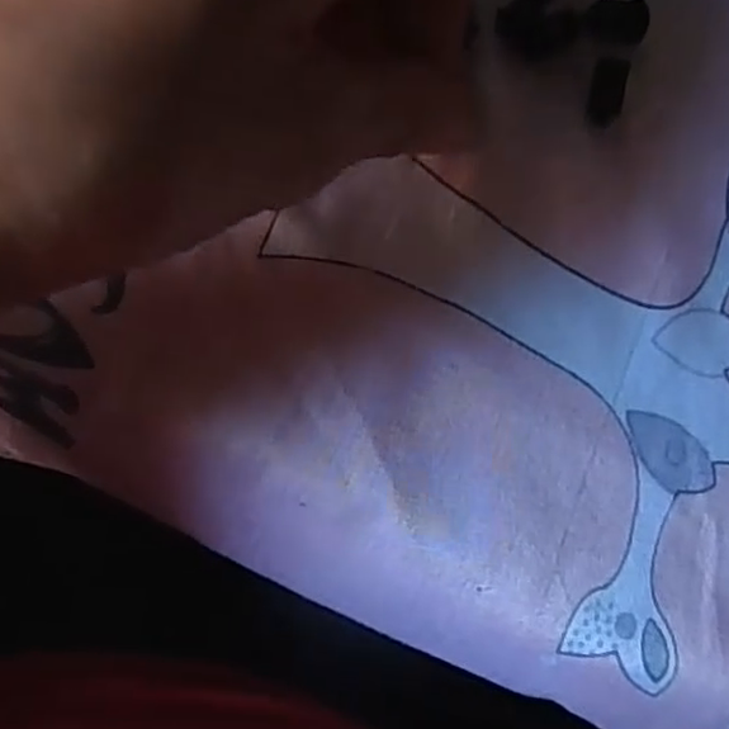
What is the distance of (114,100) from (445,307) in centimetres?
10.6

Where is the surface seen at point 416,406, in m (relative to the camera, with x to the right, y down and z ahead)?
(0.013, 0.010, 0.199)

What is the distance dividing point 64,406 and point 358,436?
0.244ft

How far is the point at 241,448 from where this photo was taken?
0.195 metres

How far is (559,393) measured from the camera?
0.205 m

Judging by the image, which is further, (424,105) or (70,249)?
(424,105)

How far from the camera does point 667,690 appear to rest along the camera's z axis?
212mm

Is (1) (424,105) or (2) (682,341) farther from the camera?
(2) (682,341)

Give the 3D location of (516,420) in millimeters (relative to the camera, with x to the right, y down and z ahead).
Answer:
(39, 14, 203)

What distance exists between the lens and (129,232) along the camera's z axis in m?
0.121

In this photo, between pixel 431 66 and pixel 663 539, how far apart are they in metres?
0.134

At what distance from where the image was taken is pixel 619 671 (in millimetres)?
211

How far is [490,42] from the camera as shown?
0.645ft

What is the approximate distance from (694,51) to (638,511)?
122mm

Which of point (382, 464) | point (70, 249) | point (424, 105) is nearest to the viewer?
point (70, 249)

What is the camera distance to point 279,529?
0.210 metres

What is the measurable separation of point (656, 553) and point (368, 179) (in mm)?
123

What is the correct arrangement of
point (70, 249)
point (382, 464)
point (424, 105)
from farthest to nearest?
1. point (382, 464)
2. point (424, 105)
3. point (70, 249)

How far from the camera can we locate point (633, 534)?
0.208 meters

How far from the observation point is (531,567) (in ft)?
0.673

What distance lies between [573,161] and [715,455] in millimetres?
86

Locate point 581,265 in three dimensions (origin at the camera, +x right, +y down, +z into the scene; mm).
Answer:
(56, -26, 204)

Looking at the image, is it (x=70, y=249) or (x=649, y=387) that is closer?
(x=70, y=249)
